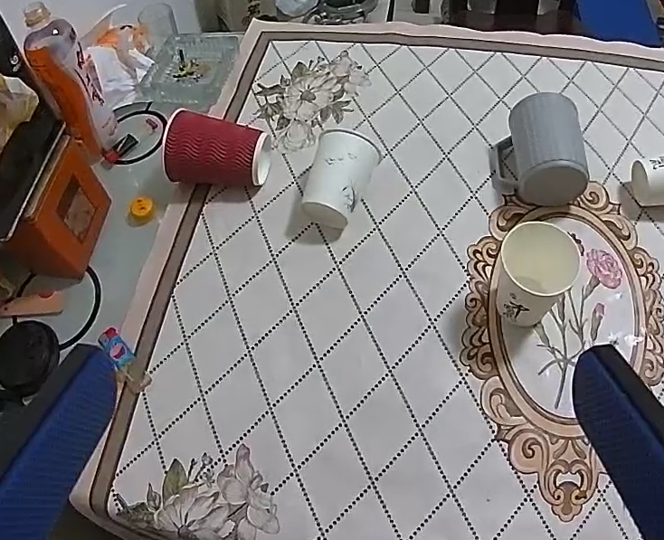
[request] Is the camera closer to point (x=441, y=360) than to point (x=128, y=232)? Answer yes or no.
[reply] yes
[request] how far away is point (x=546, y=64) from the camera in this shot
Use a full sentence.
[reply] The camera is separated from point (x=546, y=64) by 69.4 centimeters.
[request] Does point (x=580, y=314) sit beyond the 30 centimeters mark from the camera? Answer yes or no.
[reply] yes
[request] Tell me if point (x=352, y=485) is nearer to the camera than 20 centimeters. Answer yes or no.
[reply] no
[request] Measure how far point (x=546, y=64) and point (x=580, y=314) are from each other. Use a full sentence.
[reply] The Euclidean distance from point (x=546, y=64) to point (x=580, y=314) measures 38.0 centimeters.
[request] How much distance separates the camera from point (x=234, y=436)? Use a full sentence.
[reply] Point (x=234, y=436) has a depth from the camera of 48.5 centimeters.
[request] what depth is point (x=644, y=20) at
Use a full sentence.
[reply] In camera coordinates, point (x=644, y=20) has a depth of 148.9 centimeters.
